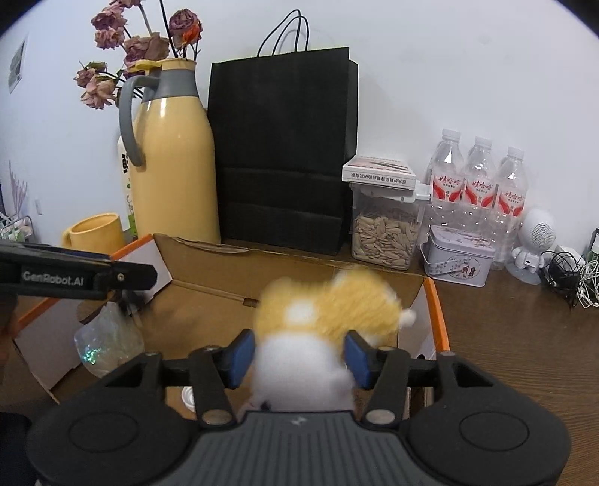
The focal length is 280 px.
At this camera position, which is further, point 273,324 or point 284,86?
point 284,86

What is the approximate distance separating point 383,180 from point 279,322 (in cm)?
27.0

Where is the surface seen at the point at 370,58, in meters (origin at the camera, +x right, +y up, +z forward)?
(0.124, 0.377, 0.377)

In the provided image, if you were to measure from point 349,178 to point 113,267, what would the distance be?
0.968 feet

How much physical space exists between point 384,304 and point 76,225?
48.1cm

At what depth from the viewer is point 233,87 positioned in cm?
38.5

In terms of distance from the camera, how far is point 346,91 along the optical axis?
32.3 centimetres

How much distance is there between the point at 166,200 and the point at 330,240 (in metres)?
0.252

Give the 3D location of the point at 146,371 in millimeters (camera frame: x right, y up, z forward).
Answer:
(-48, -32, 73)

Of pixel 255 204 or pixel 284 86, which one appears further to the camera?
pixel 255 204

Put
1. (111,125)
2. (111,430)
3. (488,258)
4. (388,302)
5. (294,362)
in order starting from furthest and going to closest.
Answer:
(111,125) > (488,258) > (388,302) > (294,362) > (111,430)

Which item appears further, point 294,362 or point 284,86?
point 284,86

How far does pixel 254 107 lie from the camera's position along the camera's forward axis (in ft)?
1.277

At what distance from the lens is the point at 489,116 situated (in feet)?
1.151

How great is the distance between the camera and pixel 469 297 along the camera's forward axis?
0.344 metres

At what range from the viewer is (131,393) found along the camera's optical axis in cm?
5.7

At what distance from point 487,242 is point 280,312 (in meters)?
0.386

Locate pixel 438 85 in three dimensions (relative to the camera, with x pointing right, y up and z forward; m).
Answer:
(0.242, 0.322, 0.362)

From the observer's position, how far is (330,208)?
0.414 meters

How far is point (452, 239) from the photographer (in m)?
0.367

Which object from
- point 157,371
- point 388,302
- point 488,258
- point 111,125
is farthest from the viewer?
point 111,125

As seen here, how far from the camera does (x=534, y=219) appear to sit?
1.161ft

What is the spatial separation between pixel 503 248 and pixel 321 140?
36.8 centimetres
